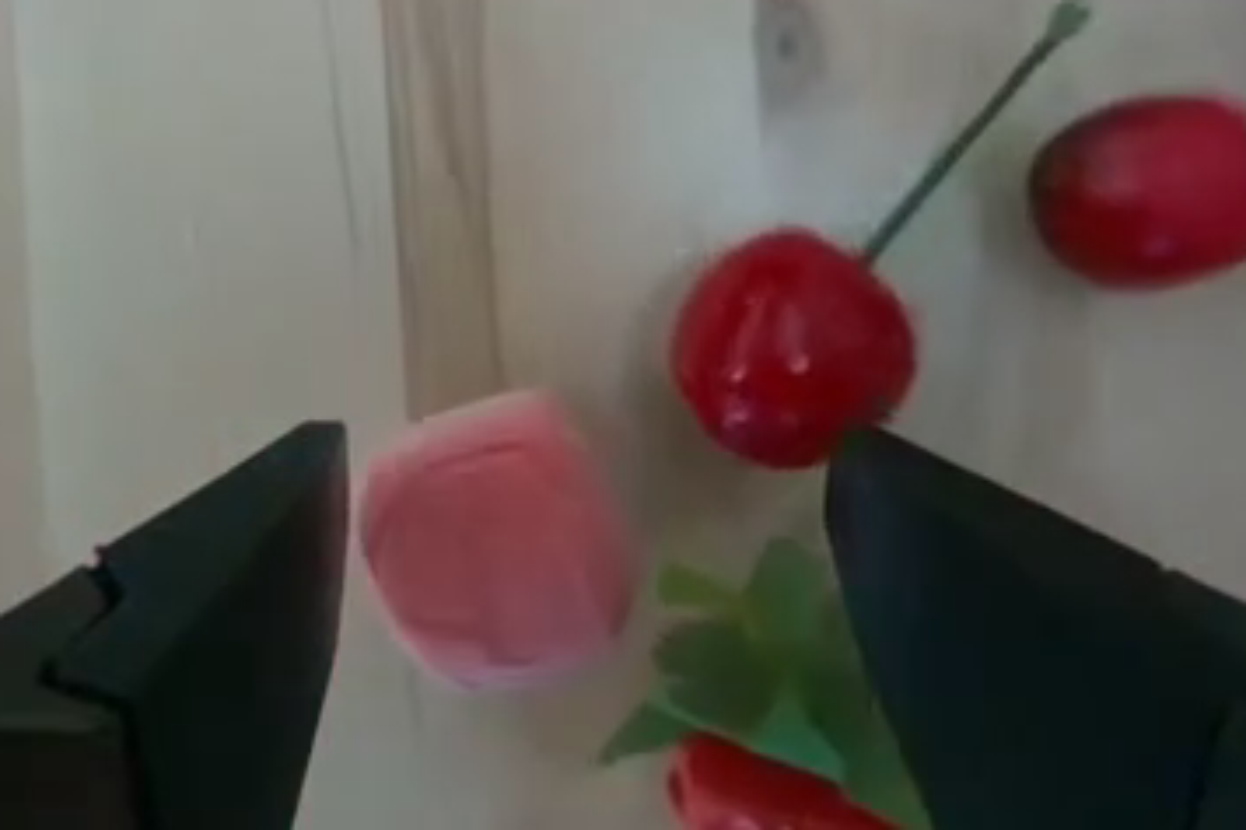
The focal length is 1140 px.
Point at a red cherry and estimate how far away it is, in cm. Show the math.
Pixel: (796, 334)
Opposite edges: (694, 406), (886, 285)
Size in pixels = √((886 - 694)² + (406 - 285)²) = 227 px
Real size ≈ 2.5 cm
Distance from the camera = focal length × real size / size in pixels = 1140 × 2.5 / 227 = 12.6 cm
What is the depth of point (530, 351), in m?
0.141
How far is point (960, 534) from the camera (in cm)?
8.2
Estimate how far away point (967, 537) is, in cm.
8.1
